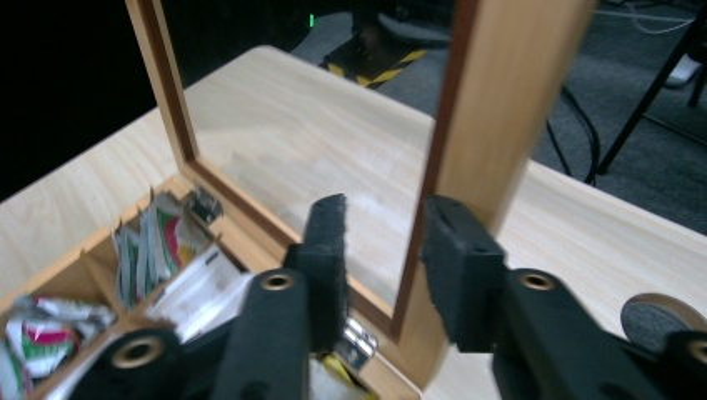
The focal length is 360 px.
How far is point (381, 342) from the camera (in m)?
0.17
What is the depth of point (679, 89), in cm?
118.2
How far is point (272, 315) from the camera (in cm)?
6.1
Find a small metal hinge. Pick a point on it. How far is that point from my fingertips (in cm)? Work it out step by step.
Where the fingertips would meet: pixel (381, 227), depth: about 11.2 cm
Small metal hinge: pixel (357, 347), depth: about 17.6 cm
Ahead = object depth - fingertip depth = 17.6 - 11.2 = 6.4 cm
Right of the fingertips: about -0.6 cm
Down from the fingertips: about 6.3 cm
Distance = sqrt(ahead^2 + right^2 + down^2) = sqrt(6.4^2 + (-0.6)^2 + 6.3^2) = 9.0 cm
